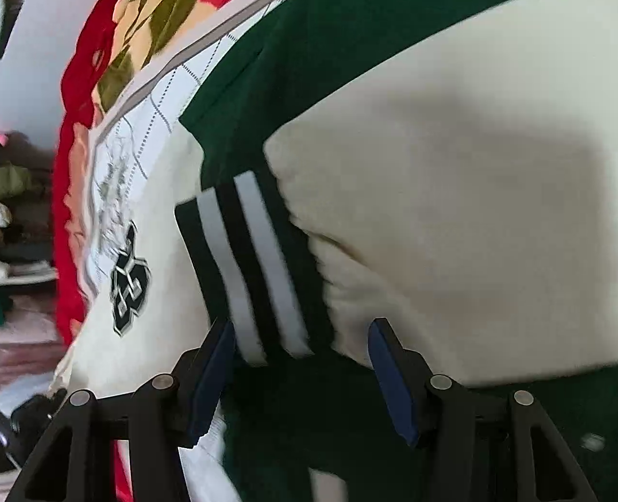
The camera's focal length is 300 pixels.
Give the 3D distance separating the point at <432, 405> and the point at <442, 449>. 1.9 centimeters
Can you tell if the point at <468, 478> is closer to the camera than the point at <432, 405>? Reply YES or NO. YES
the depth at the point at <450, 417>? 6.0 centimeters
Report the point-to-point distance between the point at <450, 417> and the point at <468, 478>. 2.0 centimeters
What depth would a depth sensor at the camera report for the point at <442, 449>? 5.1 centimeters
